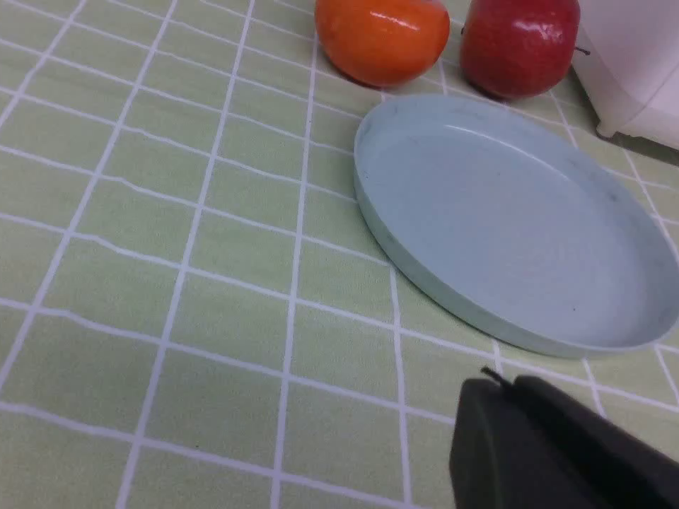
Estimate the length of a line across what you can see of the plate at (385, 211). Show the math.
Physical span ~ 18.4 cm
Opposite edges: (356, 132), (671, 328)
Span in pixels = sqrt((671 - 356)**2 + (328 - 132)**2) = 371 px
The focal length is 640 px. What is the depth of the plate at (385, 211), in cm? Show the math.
Distance from the camera = focal length * physical span / span in pixels = 640 * 18.4 / 371 = 31.7 cm
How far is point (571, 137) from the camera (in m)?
0.455
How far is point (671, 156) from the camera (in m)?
0.484
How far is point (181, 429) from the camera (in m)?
0.216
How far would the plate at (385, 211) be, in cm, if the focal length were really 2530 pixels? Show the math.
Distance from the camera = focal length * physical span / span in pixels = 2530 * 18.4 / 371 = 125.5 cm
